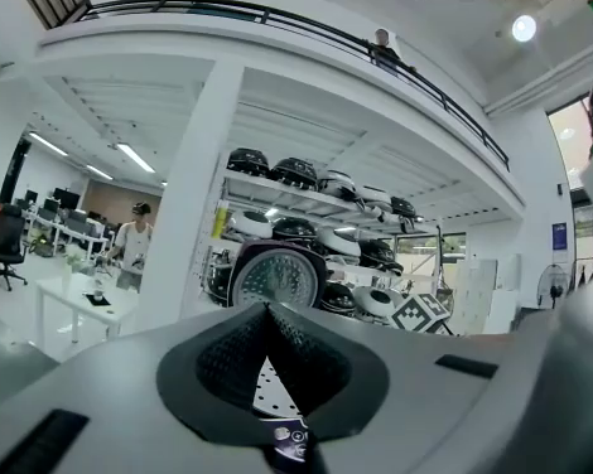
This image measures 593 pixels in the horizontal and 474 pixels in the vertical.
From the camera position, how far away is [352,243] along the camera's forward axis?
4.456 feet

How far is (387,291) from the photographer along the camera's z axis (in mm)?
1818

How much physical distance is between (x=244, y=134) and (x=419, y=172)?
2.666 metres

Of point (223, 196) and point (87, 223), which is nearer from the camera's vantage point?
point (223, 196)

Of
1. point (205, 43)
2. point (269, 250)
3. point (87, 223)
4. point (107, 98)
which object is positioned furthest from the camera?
point (87, 223)

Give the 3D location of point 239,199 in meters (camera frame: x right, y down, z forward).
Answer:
(-0.514, -0.334, 1.645)

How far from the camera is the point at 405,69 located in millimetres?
1881

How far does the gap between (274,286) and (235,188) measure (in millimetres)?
1090

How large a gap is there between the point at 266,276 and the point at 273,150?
2652 mm

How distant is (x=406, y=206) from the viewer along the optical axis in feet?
5.309

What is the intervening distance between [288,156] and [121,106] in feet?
8.658

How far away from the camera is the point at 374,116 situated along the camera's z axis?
1.423m

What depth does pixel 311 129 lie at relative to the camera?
2.084 m

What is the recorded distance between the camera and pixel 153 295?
2.743ft

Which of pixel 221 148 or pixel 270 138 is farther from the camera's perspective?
pixel 270 138

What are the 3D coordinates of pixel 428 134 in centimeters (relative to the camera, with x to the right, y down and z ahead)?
(132.1, -94.2, 157.0)

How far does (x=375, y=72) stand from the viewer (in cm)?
125.0

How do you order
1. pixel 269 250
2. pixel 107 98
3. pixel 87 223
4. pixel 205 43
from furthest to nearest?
pixel 87 223 → pixel 107 98 → pixel 205 43 → pixel 269 250

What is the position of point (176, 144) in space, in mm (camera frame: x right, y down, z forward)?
(-2077, -1610, 2674)

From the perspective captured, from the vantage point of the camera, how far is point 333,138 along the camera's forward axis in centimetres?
221.1

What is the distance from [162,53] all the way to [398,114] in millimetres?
1991

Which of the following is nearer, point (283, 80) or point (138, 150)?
point (283, 80)

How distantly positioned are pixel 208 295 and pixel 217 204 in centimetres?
66.9
